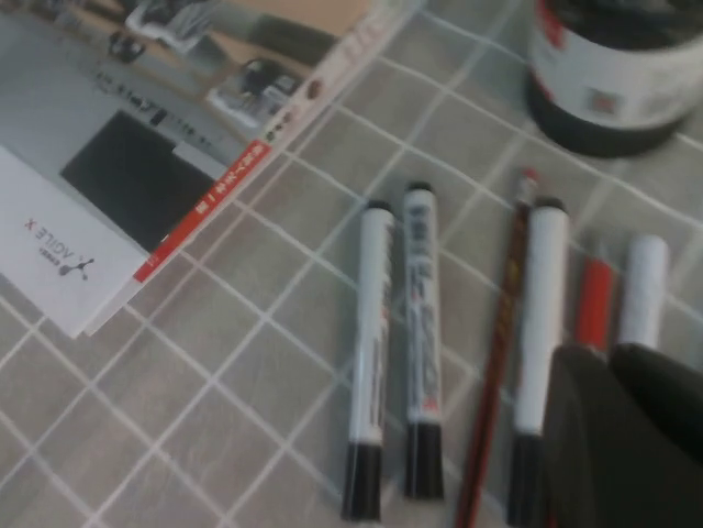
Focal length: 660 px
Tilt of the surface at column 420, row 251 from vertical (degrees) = 78
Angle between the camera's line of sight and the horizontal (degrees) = 66
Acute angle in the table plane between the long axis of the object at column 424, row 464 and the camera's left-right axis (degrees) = 88
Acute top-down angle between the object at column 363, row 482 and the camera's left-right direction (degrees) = 86
